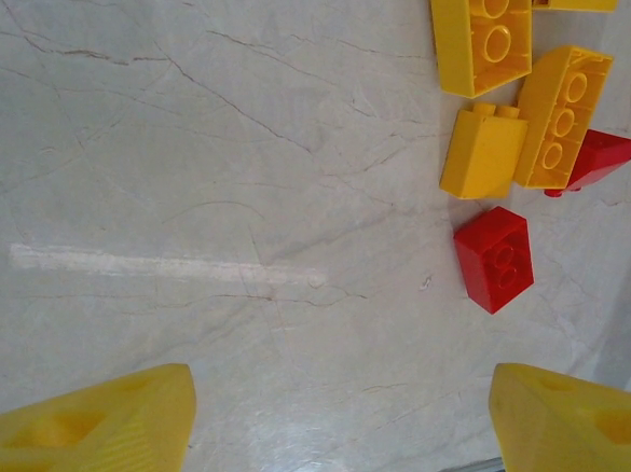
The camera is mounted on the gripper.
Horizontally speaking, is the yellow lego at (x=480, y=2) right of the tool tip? Yes
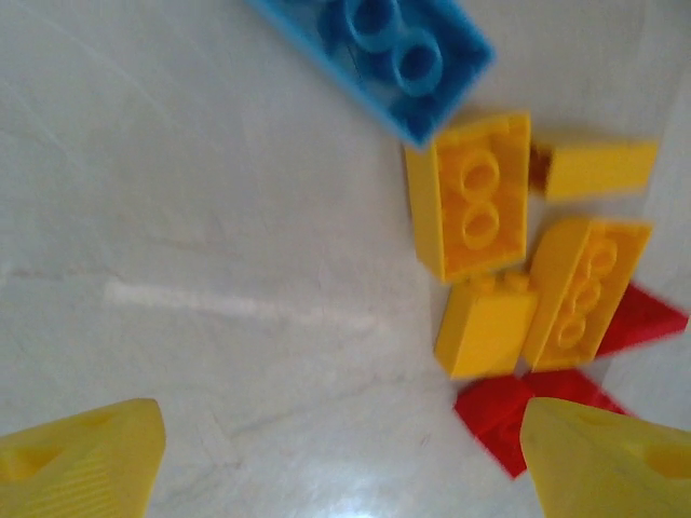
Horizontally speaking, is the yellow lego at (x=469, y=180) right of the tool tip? Yes
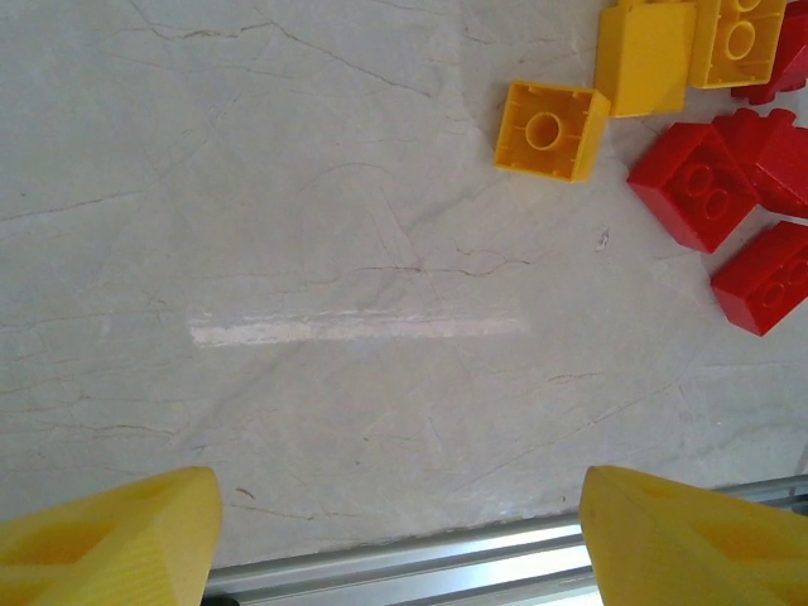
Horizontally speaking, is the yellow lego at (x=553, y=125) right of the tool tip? Yes
